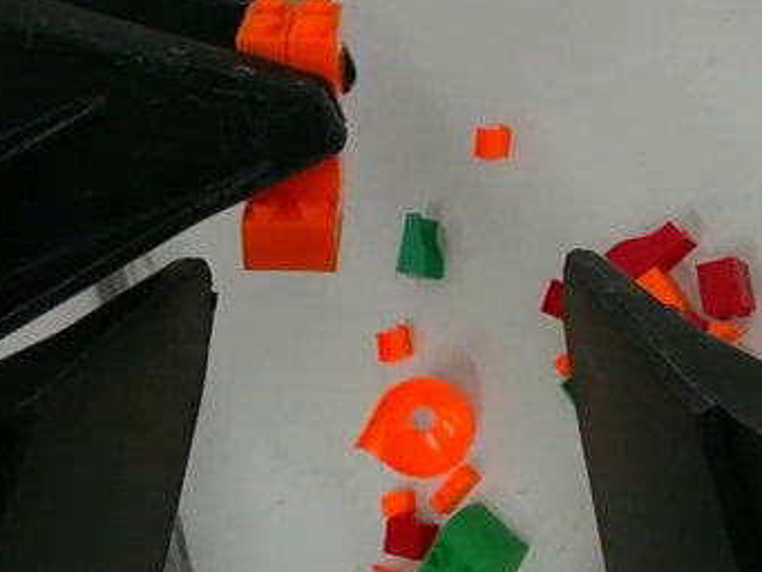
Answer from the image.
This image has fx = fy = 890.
the bright orange lego at pixel (x=421, y=430) left-right offset (m; use signs: + is right): 0.007
the bright orange lego at pixel (x=421, y=430) depth estimate (m): 0.408
